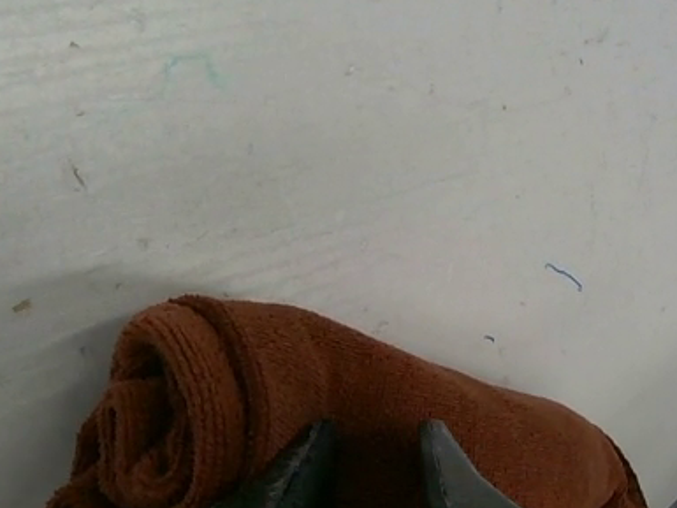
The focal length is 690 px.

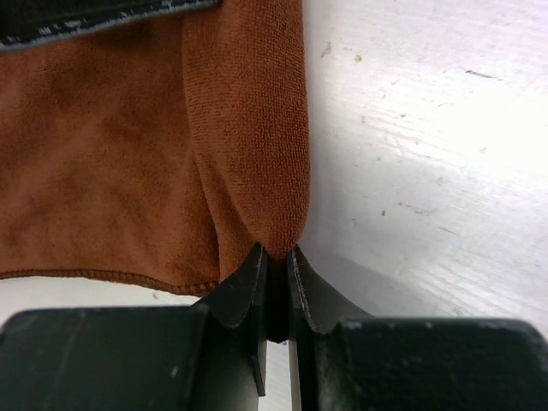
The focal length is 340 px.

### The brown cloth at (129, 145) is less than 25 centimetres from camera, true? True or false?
true

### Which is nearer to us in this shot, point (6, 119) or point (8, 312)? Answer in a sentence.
It looks like point (6, 119) is nearer.

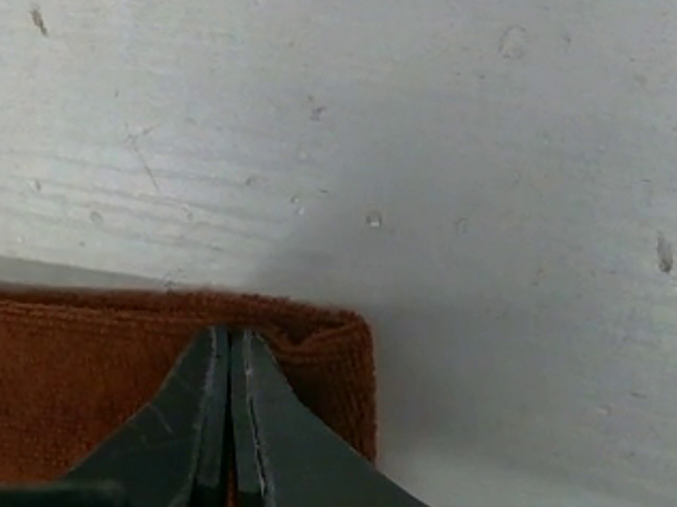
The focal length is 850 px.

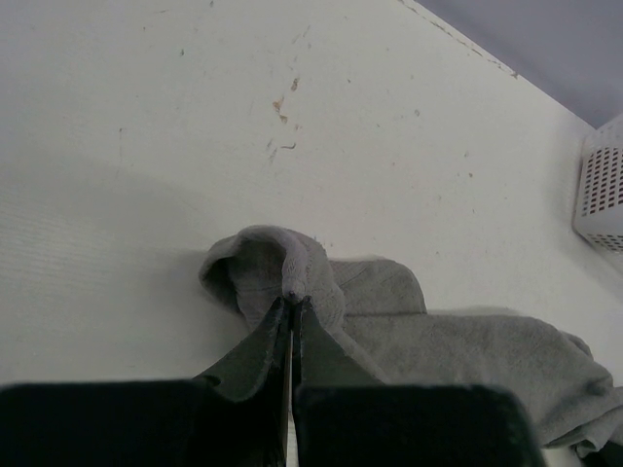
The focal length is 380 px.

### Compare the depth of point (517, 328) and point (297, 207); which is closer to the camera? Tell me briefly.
Point (297, 207), I think.

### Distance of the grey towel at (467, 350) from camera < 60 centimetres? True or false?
true

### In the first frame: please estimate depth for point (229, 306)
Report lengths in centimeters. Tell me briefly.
About 14 centimetres from the camera.

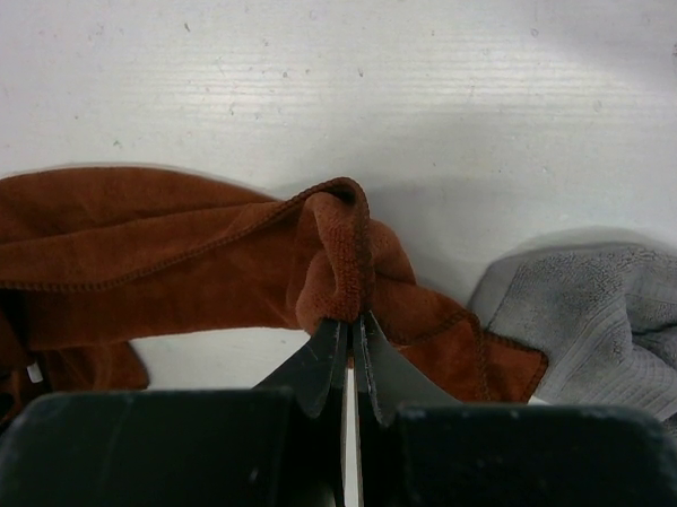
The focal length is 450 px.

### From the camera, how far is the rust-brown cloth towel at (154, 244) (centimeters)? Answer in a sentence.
The depth is 29 centimetres.

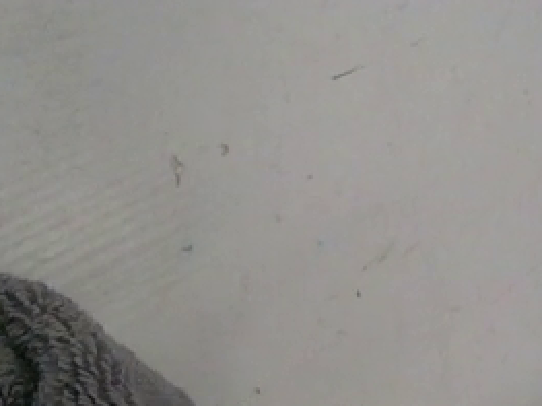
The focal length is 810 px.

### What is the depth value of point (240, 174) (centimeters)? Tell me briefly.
Depth: 22 centimetres.

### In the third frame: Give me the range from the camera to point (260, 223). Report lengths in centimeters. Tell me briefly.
Looks like 14 centimetres.

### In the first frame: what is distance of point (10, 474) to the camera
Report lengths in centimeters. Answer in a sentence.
The depth is 15 centimetres.

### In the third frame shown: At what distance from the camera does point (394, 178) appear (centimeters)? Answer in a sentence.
Point (394, 178) sits about 14 centimetres away.

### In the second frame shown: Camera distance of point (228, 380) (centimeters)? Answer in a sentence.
I'd say 5 centimetres.

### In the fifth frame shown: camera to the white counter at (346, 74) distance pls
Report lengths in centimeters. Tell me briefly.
Roughly 25 centimetres.

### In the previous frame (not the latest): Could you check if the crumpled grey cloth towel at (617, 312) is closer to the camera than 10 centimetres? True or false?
false

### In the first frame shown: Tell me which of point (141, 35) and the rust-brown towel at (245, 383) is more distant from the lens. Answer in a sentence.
It's point (141, 35).

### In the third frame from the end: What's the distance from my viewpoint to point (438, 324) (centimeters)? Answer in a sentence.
The camera is 39 centimetres from point (438, 324).

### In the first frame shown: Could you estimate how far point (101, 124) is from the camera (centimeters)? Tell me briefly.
Maybe 16 centimetres.

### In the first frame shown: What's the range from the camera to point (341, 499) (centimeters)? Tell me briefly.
Around 14 centimetres.

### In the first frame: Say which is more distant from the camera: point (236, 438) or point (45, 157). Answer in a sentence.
Point (45, 157) is farther.

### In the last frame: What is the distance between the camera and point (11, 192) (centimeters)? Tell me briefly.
Somewhere near 18 centimetres.

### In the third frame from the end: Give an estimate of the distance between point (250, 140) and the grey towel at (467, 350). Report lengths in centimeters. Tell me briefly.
Best guess: 31 centimetres.

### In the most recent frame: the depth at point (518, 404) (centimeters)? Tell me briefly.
About 32 centimetres from the camera.

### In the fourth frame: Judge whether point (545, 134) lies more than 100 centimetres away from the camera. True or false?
false

